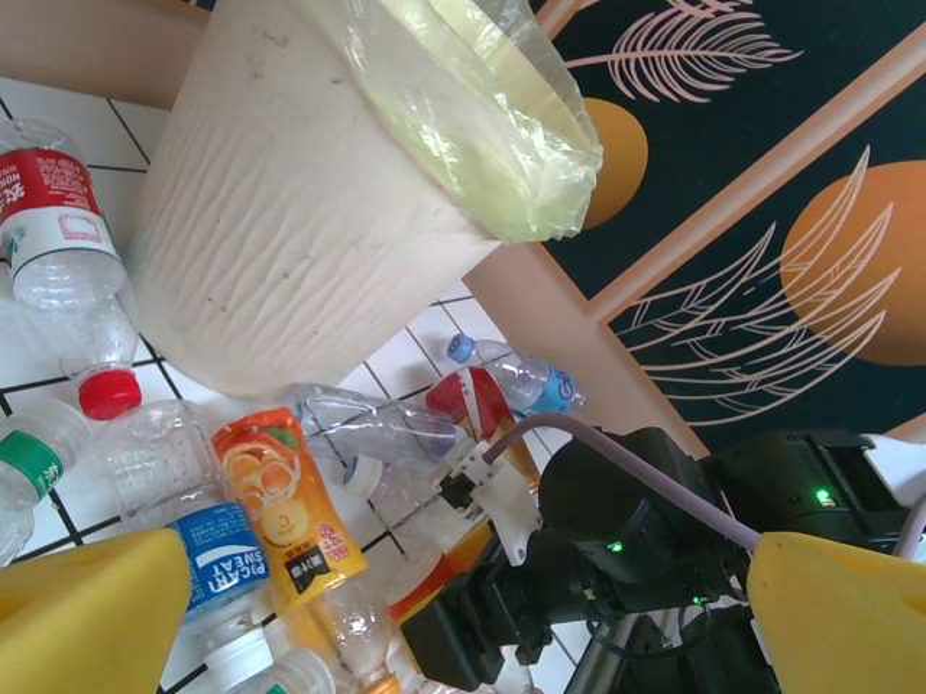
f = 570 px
1. After turning the image 90 degrees counterclockwise, is the red-labelled bottle @ 58,246 below or above the blue-labelled bottle @ 223,558?
below
2. With the camera held level facing south, which way from centre lies the red-labelled bottle @ 58,246, east or west?
east
3. If the photo were a map with north at the top, would the blue-labelled bottle @ 223,558 be south of the red-labelled bottle @ 58,246?
yes
